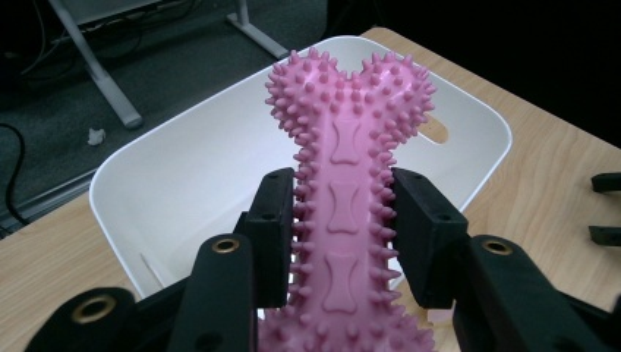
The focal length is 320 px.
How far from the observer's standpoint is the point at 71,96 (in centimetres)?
137.0

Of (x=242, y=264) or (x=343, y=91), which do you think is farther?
(x=343, y=91)

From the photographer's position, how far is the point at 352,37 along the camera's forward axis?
0.944 feet

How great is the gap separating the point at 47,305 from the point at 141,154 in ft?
0.630

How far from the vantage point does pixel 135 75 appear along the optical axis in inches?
57.28

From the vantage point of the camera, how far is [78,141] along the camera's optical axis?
1.226 metres

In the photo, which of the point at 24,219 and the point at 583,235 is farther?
the point at 24,219

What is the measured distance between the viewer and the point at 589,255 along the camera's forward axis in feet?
1.090

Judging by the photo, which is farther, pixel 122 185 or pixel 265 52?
pixel 265 52

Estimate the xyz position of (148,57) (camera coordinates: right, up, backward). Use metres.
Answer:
(-0.782, 0.573, -1.536)

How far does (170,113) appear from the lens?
4.345 ft

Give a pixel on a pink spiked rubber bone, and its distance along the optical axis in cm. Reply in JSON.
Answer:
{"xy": [344, 182], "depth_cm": 8.3}

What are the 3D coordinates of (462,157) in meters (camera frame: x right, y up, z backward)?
(0.133, 0.016, -0.275)

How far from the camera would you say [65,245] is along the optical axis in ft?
1.049

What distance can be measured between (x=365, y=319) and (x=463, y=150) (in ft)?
0.791

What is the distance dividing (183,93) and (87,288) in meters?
1.247

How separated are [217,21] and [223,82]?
0.544m

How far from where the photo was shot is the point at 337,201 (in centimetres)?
8.0
